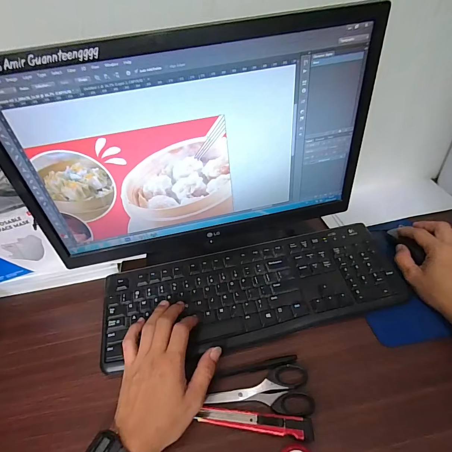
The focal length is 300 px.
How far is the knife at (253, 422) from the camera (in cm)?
33.4
